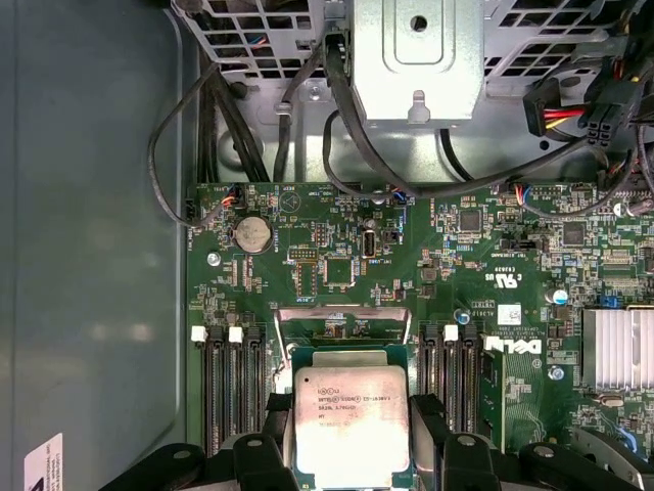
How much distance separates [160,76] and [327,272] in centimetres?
13.5

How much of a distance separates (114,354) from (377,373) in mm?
107

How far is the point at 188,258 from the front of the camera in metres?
0.234

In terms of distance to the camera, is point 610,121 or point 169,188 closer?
point 610,121

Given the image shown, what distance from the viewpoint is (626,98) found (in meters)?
0.139

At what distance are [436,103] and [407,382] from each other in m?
0.104

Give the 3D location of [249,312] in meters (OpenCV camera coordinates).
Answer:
(-0.044, 0.035, 0.232)

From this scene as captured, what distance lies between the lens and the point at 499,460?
106mm

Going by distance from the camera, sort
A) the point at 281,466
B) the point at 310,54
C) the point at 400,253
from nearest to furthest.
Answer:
the point at 281,466, the point at 310,54, the point at 400,253

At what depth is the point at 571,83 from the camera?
0.776ft

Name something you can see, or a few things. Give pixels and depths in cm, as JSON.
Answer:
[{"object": "green board", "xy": [337, 256], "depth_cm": 23.1}]

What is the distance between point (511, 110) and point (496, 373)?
15.4cm

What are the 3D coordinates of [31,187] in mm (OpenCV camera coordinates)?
(-87, -19, 118)

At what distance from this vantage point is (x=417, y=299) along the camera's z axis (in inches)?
9.03

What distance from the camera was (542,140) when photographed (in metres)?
0.240

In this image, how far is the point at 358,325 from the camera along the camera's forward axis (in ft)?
0.754

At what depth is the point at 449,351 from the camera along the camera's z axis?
22.5 centimetres

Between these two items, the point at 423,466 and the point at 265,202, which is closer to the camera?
the point at 423,466
